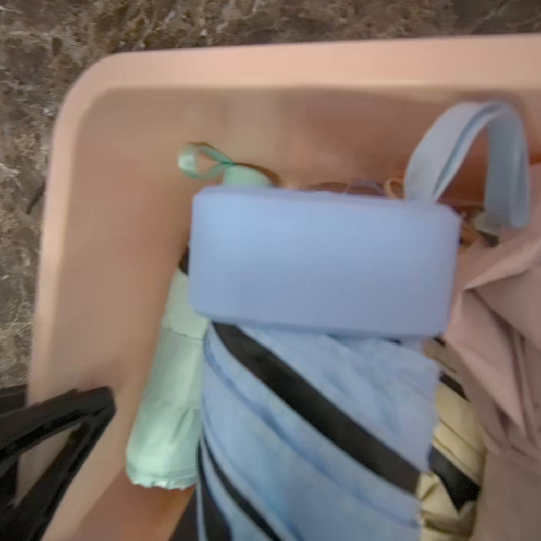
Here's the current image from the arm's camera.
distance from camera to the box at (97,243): 149 mm.
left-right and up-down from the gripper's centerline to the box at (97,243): 78 mm left, 36 mm up.
